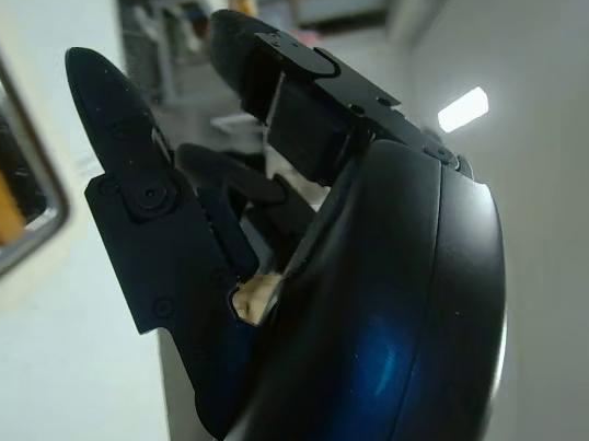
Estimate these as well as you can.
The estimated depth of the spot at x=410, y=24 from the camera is 321 centimeters.
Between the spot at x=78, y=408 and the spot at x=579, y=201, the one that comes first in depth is the spot at x=78, y=408.
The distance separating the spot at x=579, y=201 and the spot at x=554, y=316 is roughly 73 centimeters.
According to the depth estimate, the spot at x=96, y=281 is 43 centimeters from the camera.
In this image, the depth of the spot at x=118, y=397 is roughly 45 centimeters.
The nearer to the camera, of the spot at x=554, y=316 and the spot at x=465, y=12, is the spot at x=554, y=316.
